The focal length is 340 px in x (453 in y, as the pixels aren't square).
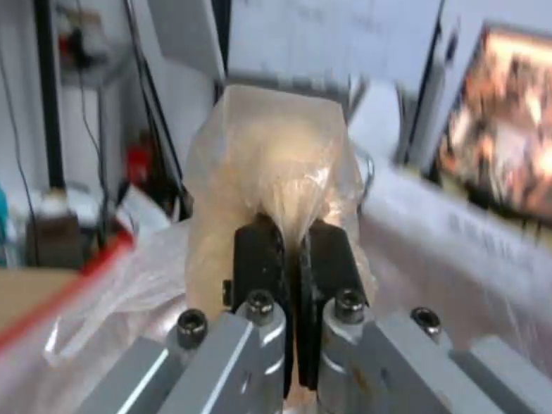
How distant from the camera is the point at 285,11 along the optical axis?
2565 mm

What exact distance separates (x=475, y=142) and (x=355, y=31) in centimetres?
179.5

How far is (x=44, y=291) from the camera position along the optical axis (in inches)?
24.02

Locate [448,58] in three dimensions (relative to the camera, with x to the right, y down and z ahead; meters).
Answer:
(1.460, -0.948, 3.023)

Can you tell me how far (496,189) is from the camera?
44.42 inches

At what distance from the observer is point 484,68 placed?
3.864 ft

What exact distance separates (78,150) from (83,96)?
0.205 m

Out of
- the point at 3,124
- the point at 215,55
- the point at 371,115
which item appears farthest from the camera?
the point at 371,115

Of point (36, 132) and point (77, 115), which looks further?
point (77, 115)

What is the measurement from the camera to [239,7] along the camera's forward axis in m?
2.460

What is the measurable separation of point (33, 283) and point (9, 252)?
332 mm

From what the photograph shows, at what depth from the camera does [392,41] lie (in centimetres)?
285.1

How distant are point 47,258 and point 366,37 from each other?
2.565 metres

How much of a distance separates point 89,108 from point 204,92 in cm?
126.0

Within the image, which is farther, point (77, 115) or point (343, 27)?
point (343, 27)

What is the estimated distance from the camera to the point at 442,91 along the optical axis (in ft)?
10.227

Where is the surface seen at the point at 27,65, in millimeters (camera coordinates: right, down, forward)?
(-853, -364, 1120)

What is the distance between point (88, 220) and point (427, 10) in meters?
2.788

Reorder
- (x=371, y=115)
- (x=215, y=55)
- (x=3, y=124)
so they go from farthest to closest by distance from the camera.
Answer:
(x=371, y=115) → (x=215, y=55) → (x=3, y=124)

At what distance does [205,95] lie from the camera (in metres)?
2.771

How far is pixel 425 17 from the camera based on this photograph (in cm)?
284.1

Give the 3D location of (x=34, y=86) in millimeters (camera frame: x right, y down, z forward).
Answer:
(-868, -326, 1174)

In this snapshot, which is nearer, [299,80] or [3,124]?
[3,124]
